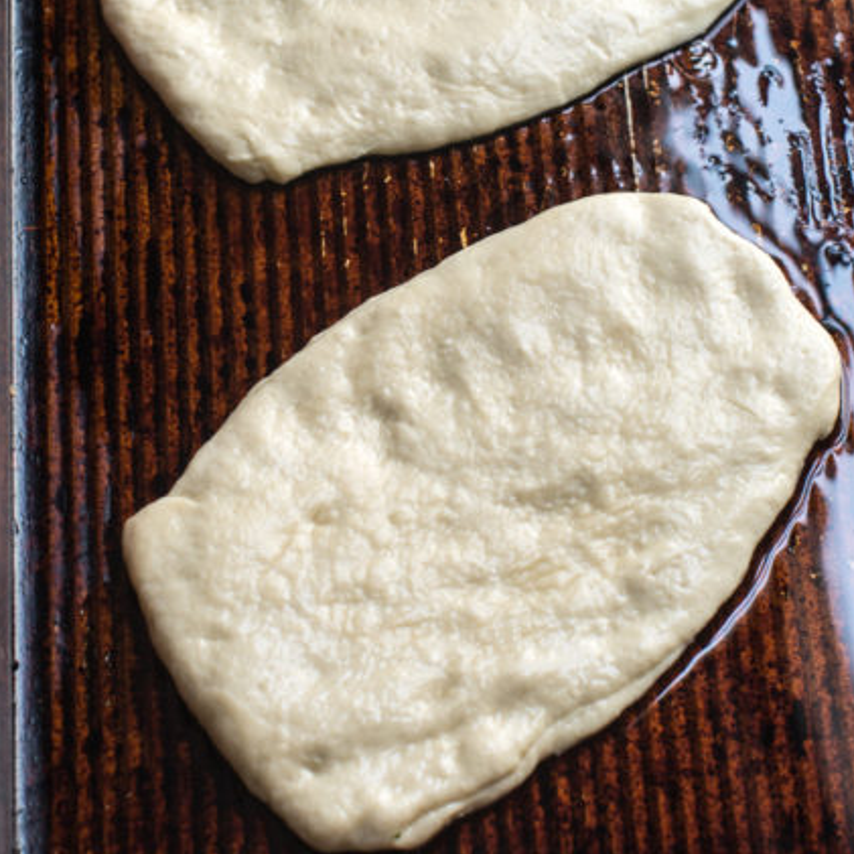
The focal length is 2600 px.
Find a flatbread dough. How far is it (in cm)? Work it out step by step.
Position in the image: (479, 512)
Endpoints: (211, 729), (779, 274)
Size in pixels = √((779 − 211)² + (729 − 274)²) = 728 px
True size ≈ 14.5 cm
Distance = focal length × true size ÷ size in pixels = 2600 × 14.5 ÷ 728 = 51.8 cm
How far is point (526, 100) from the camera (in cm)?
55.5
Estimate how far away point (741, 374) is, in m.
0.530
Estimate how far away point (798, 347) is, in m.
0.531
